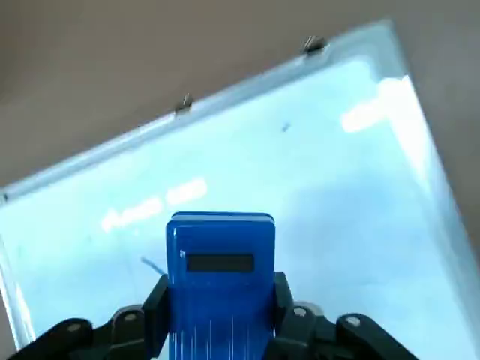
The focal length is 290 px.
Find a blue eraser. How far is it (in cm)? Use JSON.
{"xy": [220, 253], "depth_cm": 13.3}
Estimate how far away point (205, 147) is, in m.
0.254
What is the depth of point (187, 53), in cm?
26.3
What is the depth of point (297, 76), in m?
0.230
